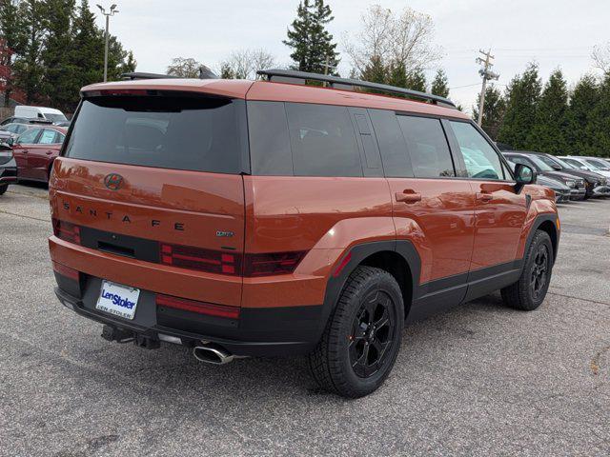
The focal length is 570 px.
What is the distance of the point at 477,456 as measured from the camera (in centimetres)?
284

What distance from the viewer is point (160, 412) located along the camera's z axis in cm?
310

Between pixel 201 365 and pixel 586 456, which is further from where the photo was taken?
pixel 201 365

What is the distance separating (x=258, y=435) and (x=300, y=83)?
1.96 m

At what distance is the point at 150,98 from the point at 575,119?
119ft

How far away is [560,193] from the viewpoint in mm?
17688

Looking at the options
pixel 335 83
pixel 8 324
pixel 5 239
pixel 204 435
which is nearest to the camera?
pixel 204 435

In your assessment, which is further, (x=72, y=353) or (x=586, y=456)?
(x=72, y=353)

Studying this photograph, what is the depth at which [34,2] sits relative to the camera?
51969mm

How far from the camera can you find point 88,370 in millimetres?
3594

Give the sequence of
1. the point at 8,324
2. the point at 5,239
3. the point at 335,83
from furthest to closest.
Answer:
the point at 5,239 → the point at 8,324 → the point at 335,83

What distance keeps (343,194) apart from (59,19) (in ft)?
185

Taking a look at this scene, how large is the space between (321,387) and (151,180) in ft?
5.03

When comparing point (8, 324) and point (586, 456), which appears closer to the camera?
point (586, 456)

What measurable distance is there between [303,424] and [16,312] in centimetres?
281

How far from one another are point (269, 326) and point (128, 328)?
2.57 feet

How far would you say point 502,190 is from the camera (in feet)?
15.6

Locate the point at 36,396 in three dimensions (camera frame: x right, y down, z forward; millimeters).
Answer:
(-1497, 938, 3207)

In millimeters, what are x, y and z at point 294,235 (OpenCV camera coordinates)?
(-50, 36, 2873)

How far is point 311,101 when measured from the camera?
3.21m

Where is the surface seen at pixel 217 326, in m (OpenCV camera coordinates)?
(-0.43, 0.49, 2.86)

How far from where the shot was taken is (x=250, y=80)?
3.04 m

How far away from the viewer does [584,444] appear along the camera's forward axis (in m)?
3.03
